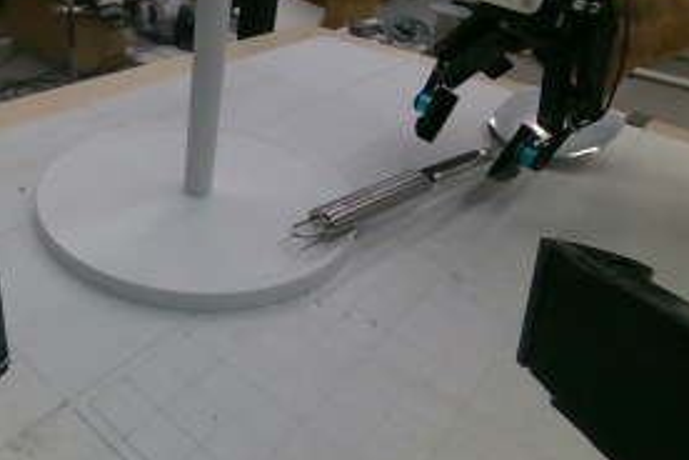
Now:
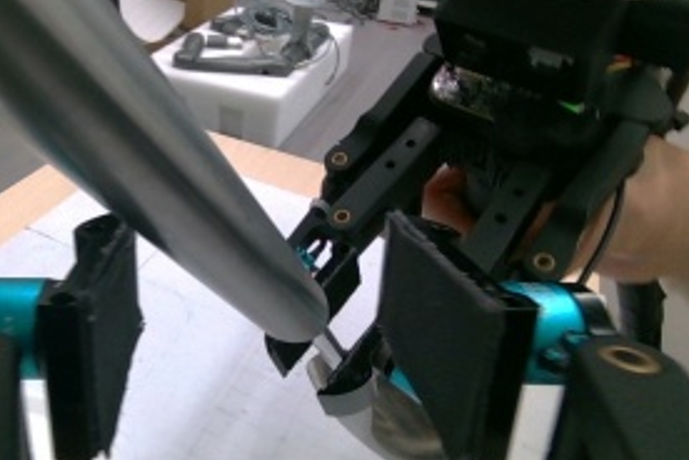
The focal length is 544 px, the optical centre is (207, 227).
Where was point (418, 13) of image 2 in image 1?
hidden
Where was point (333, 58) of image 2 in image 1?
hidden
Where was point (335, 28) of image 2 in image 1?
hidden
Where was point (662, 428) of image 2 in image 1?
on the gripper
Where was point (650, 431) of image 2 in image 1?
on the gripper
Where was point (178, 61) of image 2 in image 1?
hidden
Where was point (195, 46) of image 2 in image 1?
hidden
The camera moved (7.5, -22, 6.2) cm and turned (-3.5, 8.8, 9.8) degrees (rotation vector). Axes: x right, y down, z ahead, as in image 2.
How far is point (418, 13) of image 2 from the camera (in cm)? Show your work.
Match in image 1: hidden, so can't triangulate
Depth by eye: about 322.8 cm
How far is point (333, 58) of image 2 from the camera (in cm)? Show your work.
Match in image 1: hidden, so can't triangulate
Depth by eye: about 221.9 cm
